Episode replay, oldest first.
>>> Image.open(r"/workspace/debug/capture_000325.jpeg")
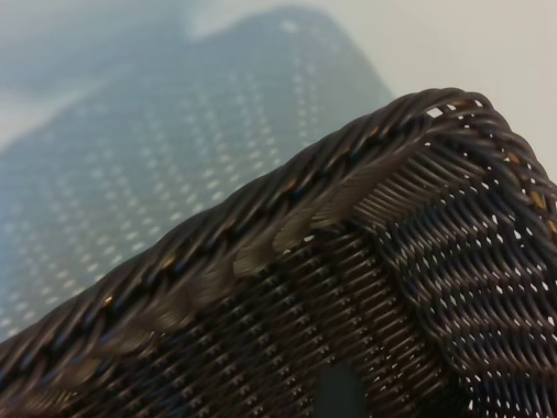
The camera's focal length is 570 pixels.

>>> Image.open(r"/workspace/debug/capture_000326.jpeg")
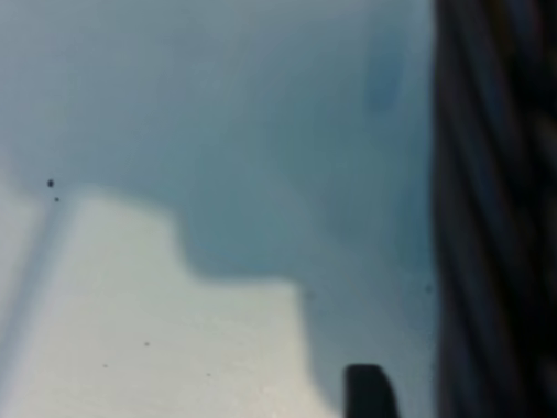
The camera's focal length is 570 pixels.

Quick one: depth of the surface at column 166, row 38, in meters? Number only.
0.095
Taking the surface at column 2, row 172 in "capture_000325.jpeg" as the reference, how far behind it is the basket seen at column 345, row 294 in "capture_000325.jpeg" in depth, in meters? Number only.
0.036
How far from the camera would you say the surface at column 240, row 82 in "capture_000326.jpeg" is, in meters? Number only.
0.097
